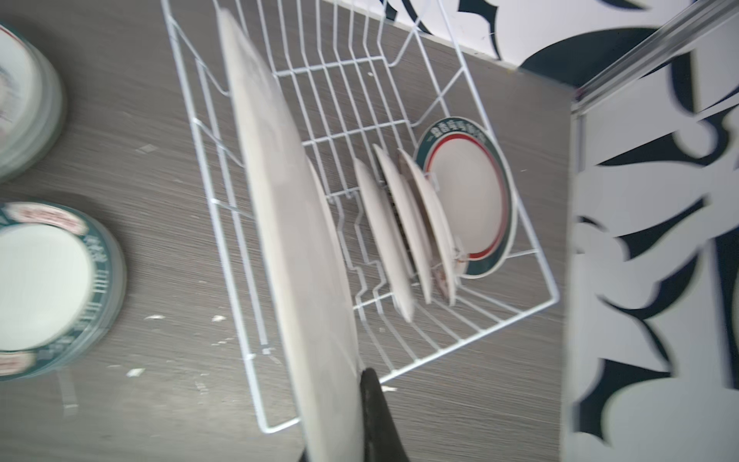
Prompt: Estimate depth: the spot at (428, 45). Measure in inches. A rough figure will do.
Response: Approx. 19 inches

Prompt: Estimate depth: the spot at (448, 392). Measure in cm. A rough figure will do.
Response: Approx. 36 centimeters

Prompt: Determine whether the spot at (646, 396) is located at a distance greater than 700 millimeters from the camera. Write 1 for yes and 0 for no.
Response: 0

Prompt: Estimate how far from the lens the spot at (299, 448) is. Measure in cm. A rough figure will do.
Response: Approx. 6 centimeters

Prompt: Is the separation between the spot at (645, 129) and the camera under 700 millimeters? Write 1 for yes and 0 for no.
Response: 1

